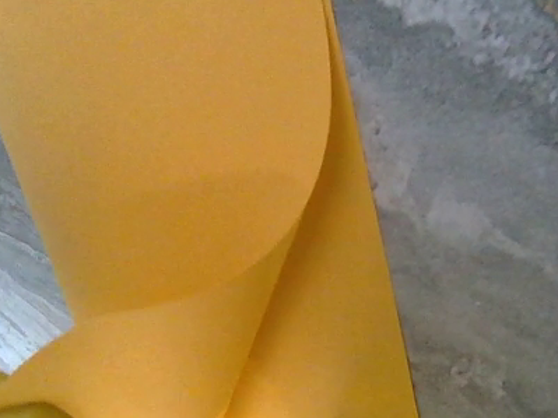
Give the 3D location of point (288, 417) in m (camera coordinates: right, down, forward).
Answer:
(0.002, 0.037, 0.096)

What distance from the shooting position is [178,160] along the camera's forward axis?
0.098 meters

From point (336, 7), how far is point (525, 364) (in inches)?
1.99

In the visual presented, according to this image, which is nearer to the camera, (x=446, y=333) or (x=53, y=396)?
(x=446, y=333)

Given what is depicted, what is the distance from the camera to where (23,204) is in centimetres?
15.4

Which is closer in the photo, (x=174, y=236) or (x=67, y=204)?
(x=174, y=236)

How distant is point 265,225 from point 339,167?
0.018m

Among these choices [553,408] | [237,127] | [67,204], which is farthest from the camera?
[67,204]

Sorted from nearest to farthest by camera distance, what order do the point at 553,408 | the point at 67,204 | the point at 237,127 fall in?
the point at 553,408, the point at 237,127, the point at 67,204

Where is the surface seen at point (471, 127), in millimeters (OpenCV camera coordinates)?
(22, -9, 62)

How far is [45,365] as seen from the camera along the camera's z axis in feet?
0.303

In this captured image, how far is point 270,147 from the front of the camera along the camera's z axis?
0.270 ft

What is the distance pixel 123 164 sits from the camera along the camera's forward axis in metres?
0.110

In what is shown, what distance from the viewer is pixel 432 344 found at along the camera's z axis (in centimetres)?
7.2

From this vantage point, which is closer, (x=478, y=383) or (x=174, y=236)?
(x=478, y=383)

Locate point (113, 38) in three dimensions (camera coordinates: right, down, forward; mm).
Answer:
(-29, -30, 102)

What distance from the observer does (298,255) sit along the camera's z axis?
84 millimetres

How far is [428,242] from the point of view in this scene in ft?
0.227

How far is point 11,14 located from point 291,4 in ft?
0.259

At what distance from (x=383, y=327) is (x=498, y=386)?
0.018 meters

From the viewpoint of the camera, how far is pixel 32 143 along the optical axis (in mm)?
135

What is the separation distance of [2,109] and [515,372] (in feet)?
0.435

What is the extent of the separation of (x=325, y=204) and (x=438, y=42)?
2.7 centimetres
